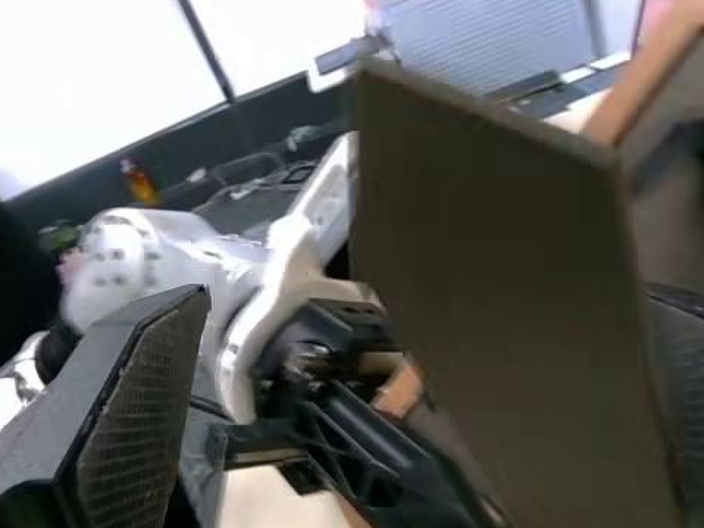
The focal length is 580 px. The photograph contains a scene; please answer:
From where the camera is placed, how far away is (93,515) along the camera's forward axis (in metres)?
0.062

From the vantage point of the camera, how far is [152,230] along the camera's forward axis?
265mm

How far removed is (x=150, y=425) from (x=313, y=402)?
9.8 cm

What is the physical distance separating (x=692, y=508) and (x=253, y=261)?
18.0 centimetres

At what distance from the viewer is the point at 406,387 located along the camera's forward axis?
6.35 inches

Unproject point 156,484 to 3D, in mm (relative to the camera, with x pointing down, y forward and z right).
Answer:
(29, 77, -26)

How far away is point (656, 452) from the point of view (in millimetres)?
87

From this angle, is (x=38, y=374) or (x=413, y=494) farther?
(x=38, y=374)

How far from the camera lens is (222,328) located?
0.227 metres

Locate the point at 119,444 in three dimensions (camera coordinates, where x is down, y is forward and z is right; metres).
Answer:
(0.021, 0.067, -0.027)

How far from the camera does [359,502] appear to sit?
14.1 cm

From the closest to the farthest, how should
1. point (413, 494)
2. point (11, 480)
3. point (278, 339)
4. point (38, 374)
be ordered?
point (11, 480)
point (413, 494)
point (278, 339)
point (38, 374)

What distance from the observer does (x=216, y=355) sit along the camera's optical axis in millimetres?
214

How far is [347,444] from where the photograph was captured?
14.9cm

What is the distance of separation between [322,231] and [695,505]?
136mm

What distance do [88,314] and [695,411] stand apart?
0.261 meters

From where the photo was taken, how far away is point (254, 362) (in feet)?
0.639

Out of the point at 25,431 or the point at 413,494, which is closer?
the point at 25,431

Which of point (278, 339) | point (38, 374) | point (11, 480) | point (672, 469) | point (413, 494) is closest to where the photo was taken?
point (11, 480)

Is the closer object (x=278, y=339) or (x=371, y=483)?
(x=371, y=483)

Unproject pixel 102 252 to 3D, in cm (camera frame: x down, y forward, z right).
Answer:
(-0.6, 27.3, -11.8)

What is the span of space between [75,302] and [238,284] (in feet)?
0.339

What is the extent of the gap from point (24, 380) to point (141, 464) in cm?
30.2
